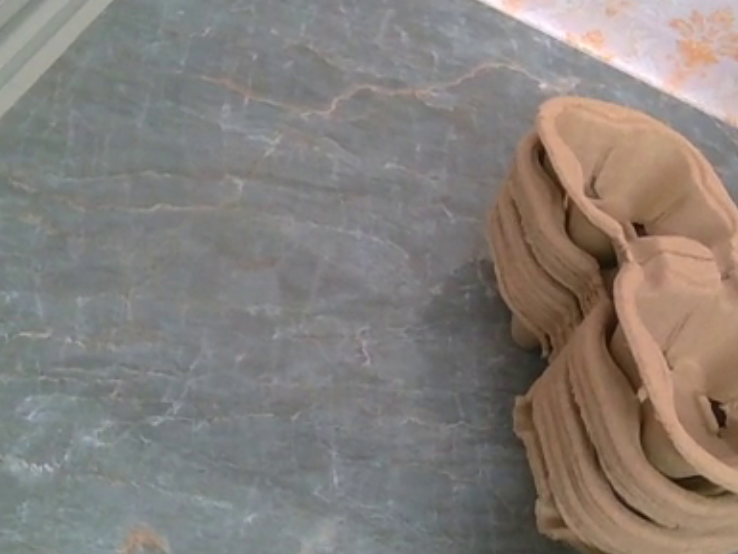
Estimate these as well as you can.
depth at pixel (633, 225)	38.7 centimetres
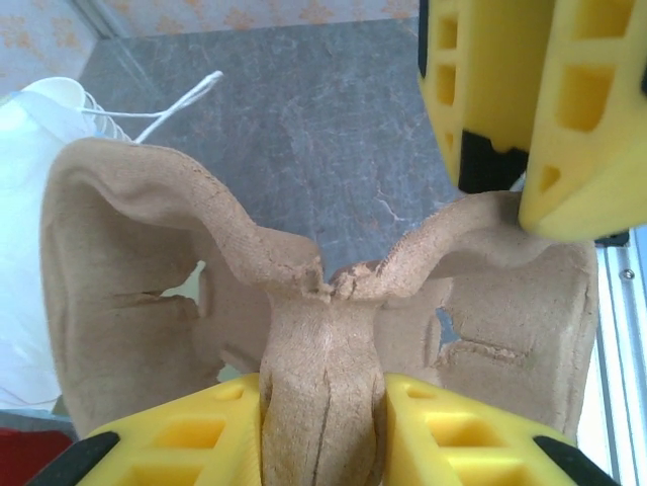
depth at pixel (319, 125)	54.4 centimetres
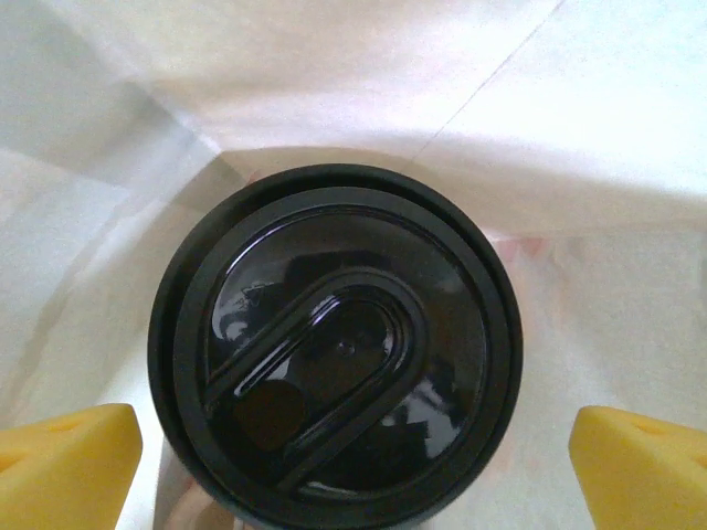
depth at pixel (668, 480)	6.6 centimetres
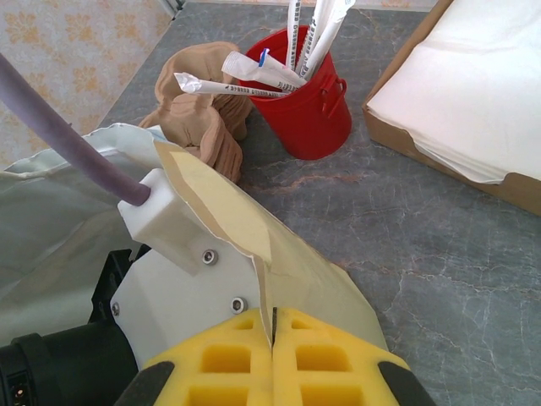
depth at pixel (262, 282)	8.6 centimetres
